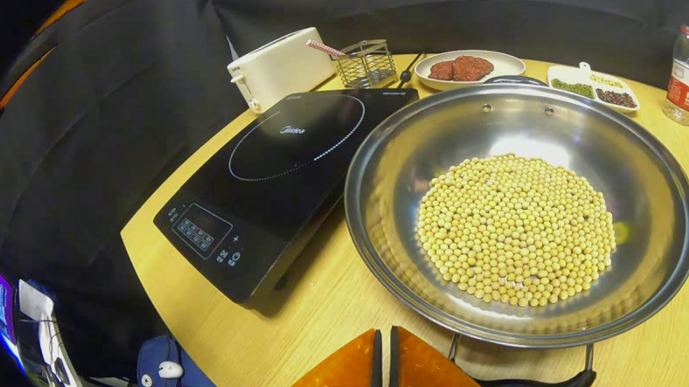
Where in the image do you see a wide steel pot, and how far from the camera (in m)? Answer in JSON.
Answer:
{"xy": [522, 210], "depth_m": 0.199}

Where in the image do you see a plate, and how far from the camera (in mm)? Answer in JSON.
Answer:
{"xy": [506, 66], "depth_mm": 432}

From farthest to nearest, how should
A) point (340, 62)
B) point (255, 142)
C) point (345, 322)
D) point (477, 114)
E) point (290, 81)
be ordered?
point (290, 81) → point (340, 62) → point (255, 142) → point (477, 114) → point (345, 322)

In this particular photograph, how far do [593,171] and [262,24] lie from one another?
931 millimetres

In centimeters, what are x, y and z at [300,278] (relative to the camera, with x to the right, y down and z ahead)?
(-4.1, 8.5, 24.0)

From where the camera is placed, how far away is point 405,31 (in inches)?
23.35

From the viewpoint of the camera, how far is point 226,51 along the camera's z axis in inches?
32.38

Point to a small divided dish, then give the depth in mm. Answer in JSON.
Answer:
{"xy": [596, 86], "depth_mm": 296}

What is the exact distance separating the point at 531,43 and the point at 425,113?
0.45 meters

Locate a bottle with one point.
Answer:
[684,75]

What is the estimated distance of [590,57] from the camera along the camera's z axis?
1.136ft

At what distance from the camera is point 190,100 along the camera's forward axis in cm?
99.8

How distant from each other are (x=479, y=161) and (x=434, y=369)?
0.23 meters

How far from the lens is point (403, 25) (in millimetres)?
578

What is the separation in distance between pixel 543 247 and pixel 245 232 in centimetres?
24.7

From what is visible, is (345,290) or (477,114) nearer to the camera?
(345,290)

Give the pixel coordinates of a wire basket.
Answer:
(365, 62)

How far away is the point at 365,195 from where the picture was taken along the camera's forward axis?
208 millimetres

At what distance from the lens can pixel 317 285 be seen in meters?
0.23

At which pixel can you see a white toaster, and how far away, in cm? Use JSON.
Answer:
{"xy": [277, 66], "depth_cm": 51.1}

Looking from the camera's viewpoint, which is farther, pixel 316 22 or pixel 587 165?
pixel 316 22

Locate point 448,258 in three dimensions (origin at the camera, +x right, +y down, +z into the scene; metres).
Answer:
(0.077, 0.054, 0.194)

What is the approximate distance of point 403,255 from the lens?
7.62 inches
